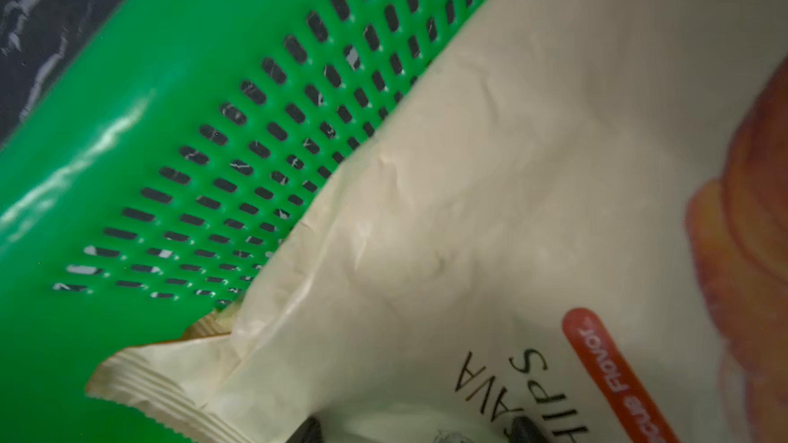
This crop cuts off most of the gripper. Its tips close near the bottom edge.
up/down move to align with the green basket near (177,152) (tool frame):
up: 7.6 centimeters
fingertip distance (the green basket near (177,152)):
10.2 centimeters
